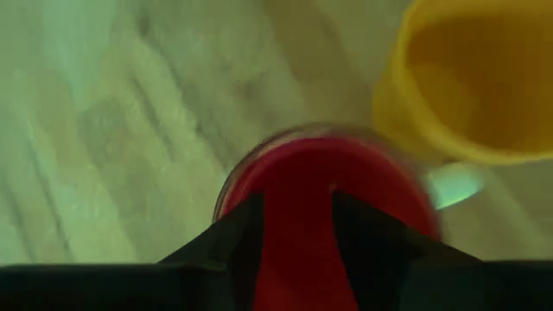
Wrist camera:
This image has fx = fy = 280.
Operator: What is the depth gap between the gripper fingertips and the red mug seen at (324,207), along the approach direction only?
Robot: Approximately 0.2 in.
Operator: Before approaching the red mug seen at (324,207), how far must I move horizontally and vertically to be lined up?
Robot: Right 0.4 in, then down 0.2 in.
